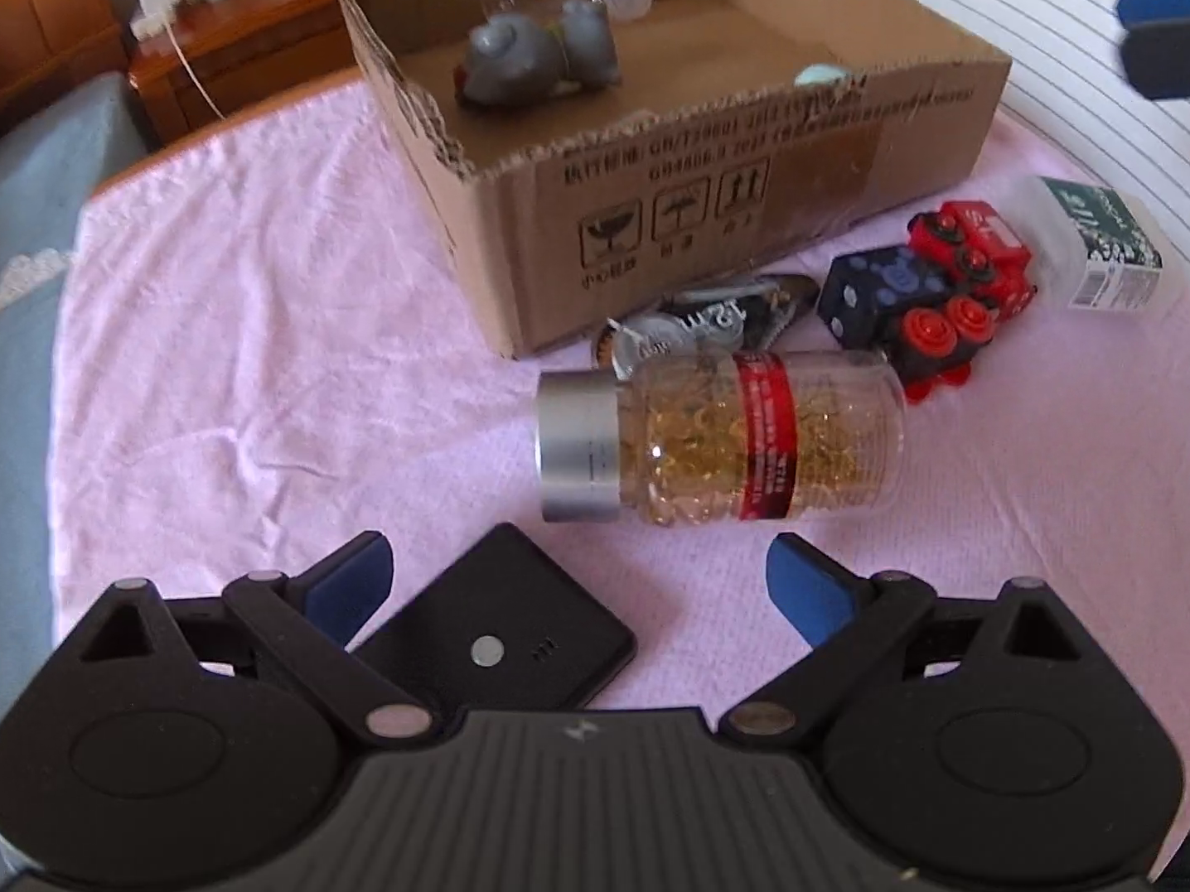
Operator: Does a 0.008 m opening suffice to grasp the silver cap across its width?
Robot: no
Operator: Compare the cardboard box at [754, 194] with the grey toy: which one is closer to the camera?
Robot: the cardboard box
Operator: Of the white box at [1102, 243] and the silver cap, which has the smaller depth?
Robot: the silver cap
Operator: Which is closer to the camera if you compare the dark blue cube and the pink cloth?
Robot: the dark blue cube
